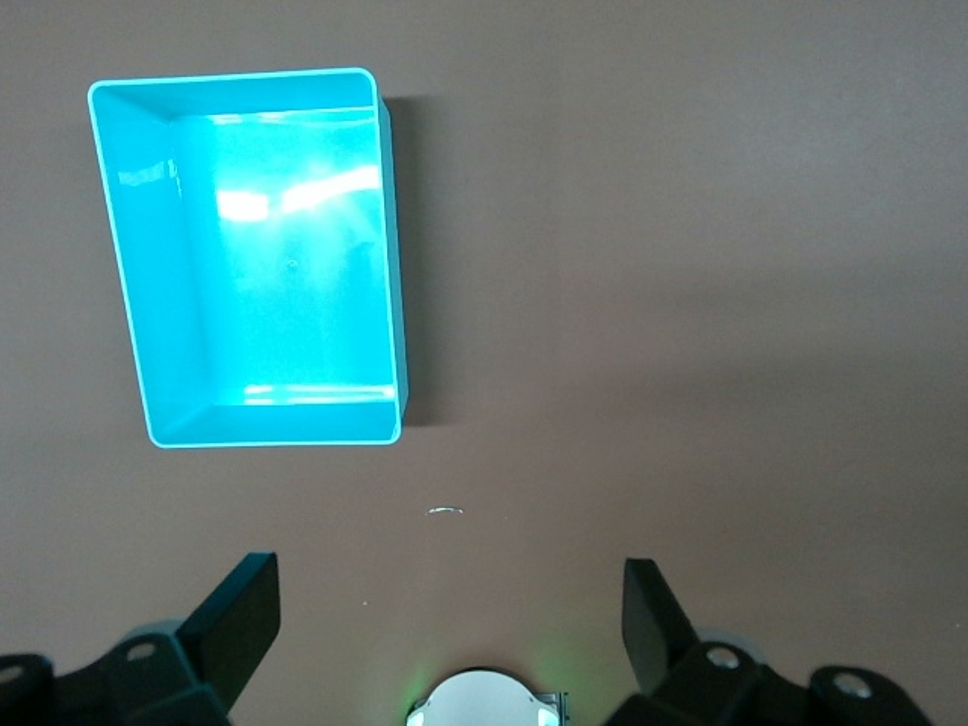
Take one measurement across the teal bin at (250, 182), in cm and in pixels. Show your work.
Physical size ≈ 32.3 cm
Edges: (237, 76), (261, 443)
Apparent size = √((261 - 237)² + (443 - 76)²) = 368 px
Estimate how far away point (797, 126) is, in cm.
55.7
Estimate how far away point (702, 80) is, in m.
0.550
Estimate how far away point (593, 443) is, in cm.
64.0
